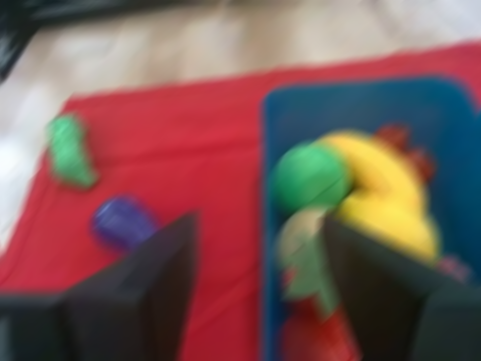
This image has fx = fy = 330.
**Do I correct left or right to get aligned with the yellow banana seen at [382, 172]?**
right

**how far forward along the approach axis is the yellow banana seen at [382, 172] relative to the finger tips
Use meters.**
0.101 m

